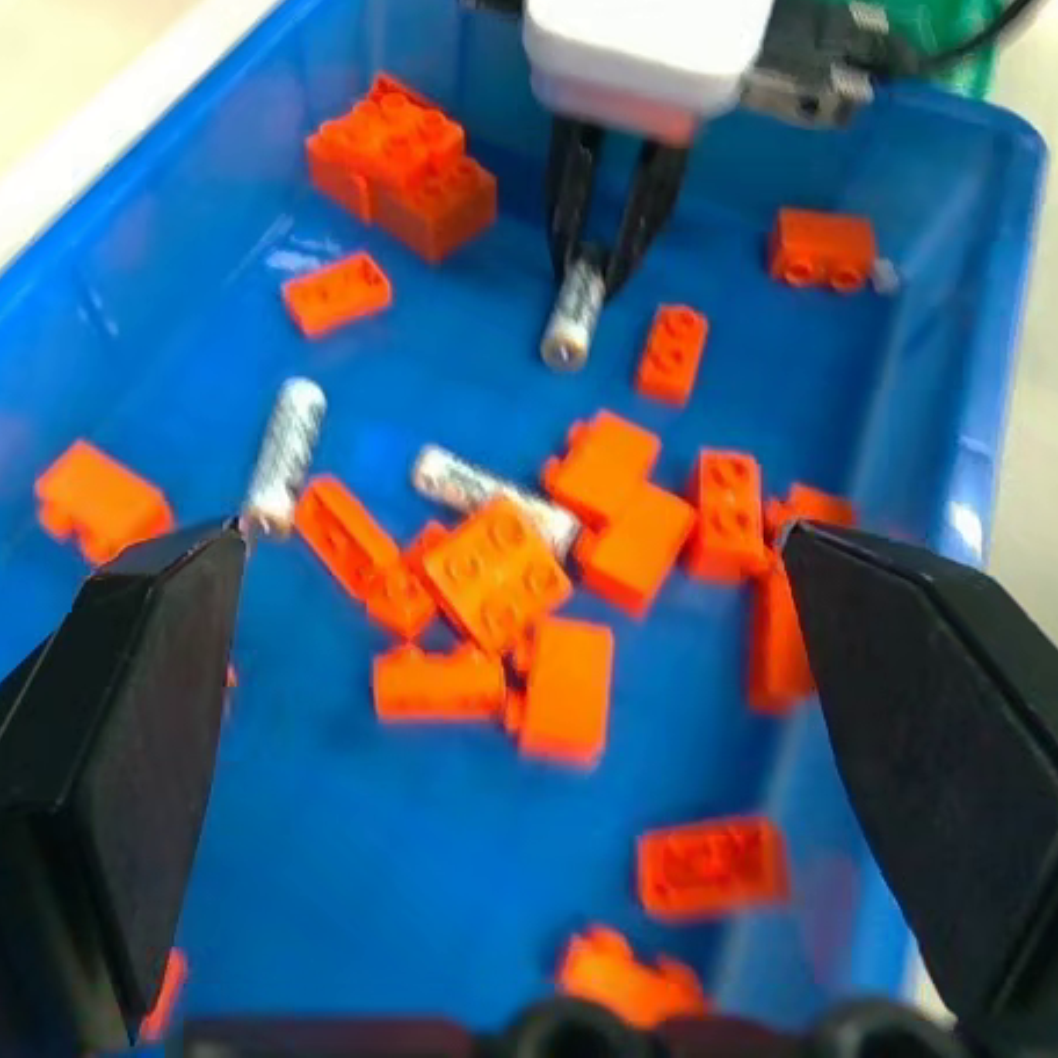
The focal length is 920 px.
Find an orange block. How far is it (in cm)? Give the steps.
Position in the image: (96, 499)
Opposite edges: (77, 544), (128, 469)
Size in pixels = sqrt((128 - 77)**2 + (544 - 469)**2) = 91 px
Real size ~ 2.4 cm
Distance = focal length * real size / size in pixels = 920 * 2.4 / 91 = 24.3 cm
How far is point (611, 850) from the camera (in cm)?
21.0
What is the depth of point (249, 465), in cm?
26.4
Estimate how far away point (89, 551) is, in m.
0.24
